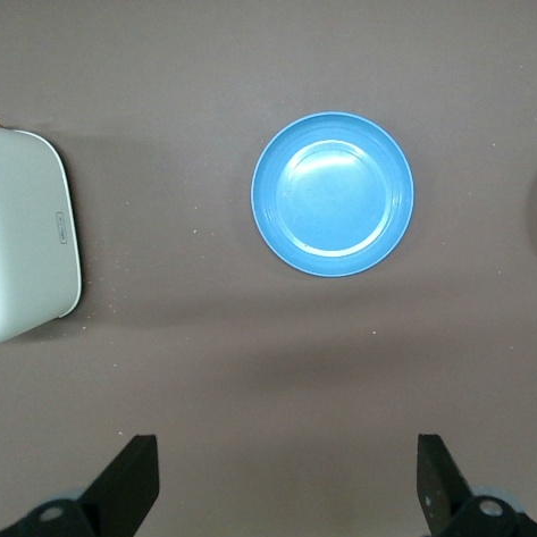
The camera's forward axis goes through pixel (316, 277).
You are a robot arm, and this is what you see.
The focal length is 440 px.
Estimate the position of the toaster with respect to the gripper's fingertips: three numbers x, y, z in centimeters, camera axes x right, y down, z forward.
(-29.1, -8.9, 26.7)
